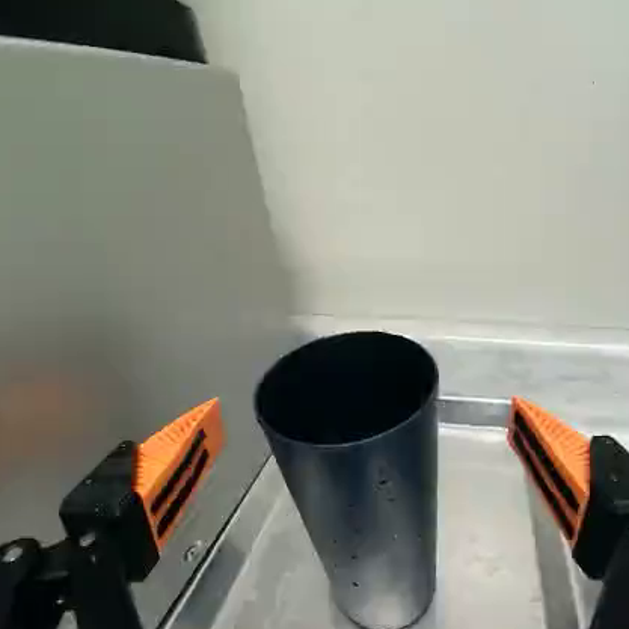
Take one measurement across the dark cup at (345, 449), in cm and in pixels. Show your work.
Actual span ≈ 16.9 cm
Edges: (344, 612), (347, 333)
Span in the image = √((347 − 344)² + (612 − 333)²) = 279 px
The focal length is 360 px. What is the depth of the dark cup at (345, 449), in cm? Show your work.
Depth = focal length × actual span / span in the image = 360 × 16.9 / 279 = 21.8 cm
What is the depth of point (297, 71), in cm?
30.5
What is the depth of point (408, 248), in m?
0.35
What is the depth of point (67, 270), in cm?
15.9
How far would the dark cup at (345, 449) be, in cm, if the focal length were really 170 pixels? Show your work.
Depth = focal length × actual span / span in the image = 170 × 16.9 / 279 = 10.3 cm
